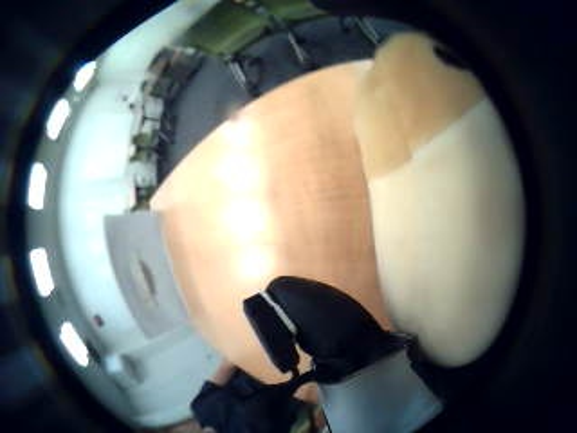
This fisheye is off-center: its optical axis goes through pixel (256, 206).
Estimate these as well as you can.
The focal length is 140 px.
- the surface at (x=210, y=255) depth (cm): 19.8
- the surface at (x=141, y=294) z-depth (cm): 23.9
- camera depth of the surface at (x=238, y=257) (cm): 15.9
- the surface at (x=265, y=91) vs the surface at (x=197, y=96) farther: surface at (x=197, y=96)
